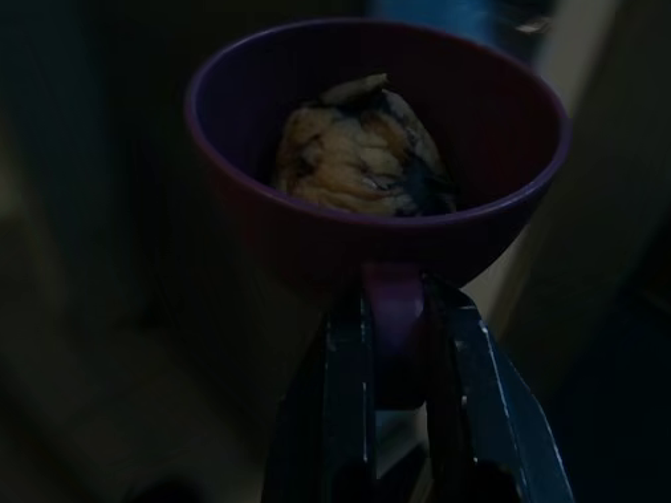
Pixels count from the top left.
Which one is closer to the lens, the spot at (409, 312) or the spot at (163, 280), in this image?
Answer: Looks like the spot at (409, 312).
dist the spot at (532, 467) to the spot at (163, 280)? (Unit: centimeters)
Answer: It's about 84.3 centimetres.
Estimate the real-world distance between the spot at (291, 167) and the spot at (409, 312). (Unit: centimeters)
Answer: Straight line: 7.2 centimetres.
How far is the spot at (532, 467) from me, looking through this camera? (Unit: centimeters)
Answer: Its depth is about 6.4 centimetres.
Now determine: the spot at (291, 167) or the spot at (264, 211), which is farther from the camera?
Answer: I'd go with the spot at (291, 167).
